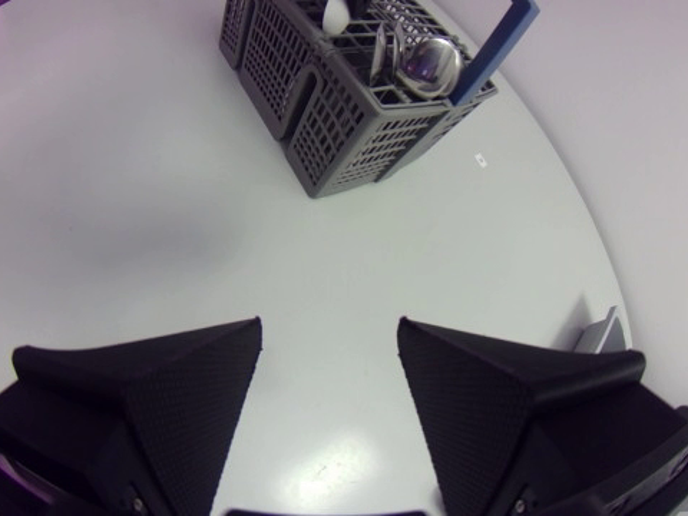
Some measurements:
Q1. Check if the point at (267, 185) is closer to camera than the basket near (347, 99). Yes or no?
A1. no

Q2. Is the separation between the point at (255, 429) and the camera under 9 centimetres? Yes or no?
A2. no

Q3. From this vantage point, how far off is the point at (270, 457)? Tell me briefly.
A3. The camera is 19.3 centimetres from the point at (270, 457).

